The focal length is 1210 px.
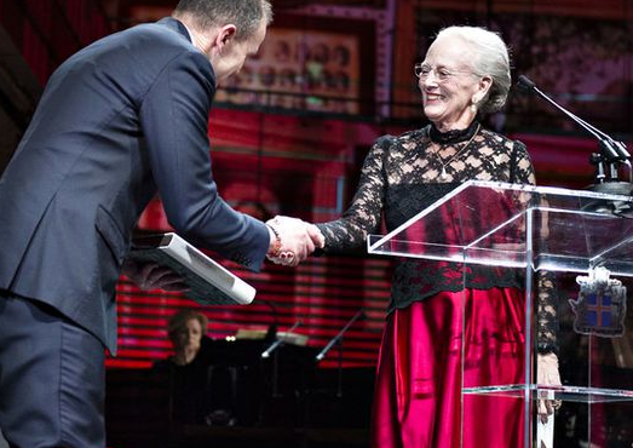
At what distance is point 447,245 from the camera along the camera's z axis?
103 inches

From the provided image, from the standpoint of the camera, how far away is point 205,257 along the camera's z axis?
2.21 m

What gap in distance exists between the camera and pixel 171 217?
2165 mm

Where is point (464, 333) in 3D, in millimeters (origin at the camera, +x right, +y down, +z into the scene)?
(315, 234, 2590)

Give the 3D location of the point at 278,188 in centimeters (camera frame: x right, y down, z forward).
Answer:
(-29, -27, 931)

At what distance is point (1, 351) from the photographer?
200cm

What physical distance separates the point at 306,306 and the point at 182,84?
6884 millimetres

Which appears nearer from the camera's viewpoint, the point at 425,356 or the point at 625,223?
the point at 625,223

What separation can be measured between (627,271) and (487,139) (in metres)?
0.71

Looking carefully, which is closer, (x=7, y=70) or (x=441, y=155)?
(x=441, y=155)

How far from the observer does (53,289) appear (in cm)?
199

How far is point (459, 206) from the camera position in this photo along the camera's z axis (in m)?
2.36

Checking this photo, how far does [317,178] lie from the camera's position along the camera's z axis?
371 inches

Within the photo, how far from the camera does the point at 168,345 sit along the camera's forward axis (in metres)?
8.41

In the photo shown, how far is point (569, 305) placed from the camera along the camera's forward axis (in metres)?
2.36

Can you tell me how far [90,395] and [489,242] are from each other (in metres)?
0.92

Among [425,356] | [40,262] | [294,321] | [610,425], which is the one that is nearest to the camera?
[40,262]

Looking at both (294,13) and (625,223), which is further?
(294,13)

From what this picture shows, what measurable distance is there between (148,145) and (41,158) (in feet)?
0.59

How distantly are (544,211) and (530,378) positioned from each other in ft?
1.03

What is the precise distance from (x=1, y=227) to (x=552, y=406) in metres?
1.07

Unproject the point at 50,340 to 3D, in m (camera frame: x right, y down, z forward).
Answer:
(-0.44, 0.19, 1.98)

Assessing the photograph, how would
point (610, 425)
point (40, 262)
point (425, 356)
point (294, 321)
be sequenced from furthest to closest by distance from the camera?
point (294, 321) > point (425, 356) > point (610, 425) > point (40, 262)
